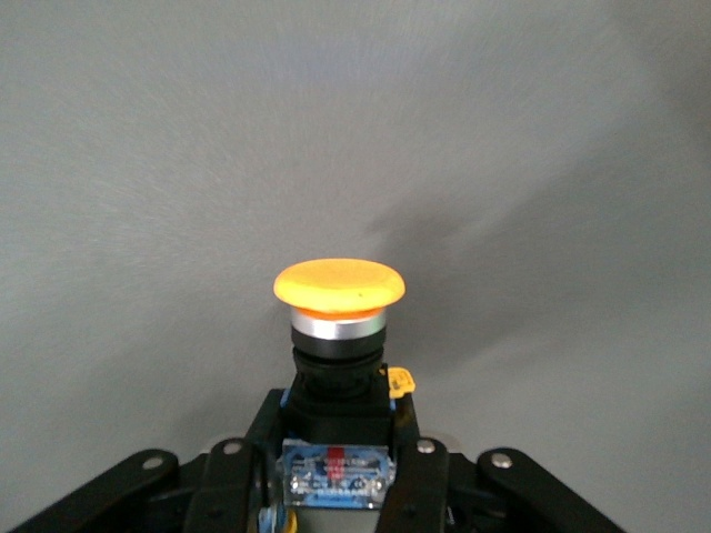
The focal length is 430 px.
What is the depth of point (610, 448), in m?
0.221
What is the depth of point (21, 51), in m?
0.163
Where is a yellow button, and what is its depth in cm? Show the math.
Location: (339, 288)
Edge pixels: (273, 288), (404, 288)
Apparent size = 404 − 273 = 131 px
Real size ≈ 4.0 cm
Depth = focal length × real size / apparent size = 430 × 4.0 / 131 = 13.1 cm
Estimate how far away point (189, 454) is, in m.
0.216
